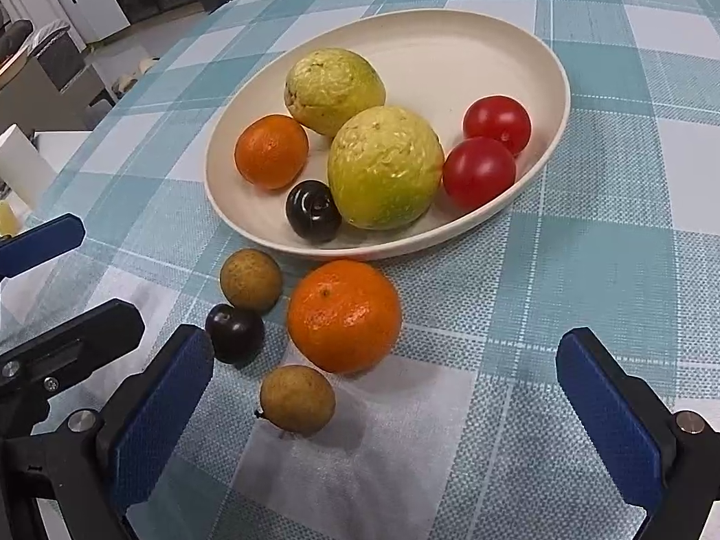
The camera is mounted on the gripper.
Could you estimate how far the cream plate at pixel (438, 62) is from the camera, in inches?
Roughly 9.9 inches
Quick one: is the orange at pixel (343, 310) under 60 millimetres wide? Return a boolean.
True
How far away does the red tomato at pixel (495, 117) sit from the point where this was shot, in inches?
Roughly 6.8 inches
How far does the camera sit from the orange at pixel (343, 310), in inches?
Roughly 5.2 inches
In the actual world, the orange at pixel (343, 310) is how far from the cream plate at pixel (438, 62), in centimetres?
Roughly 18.1 centimetres
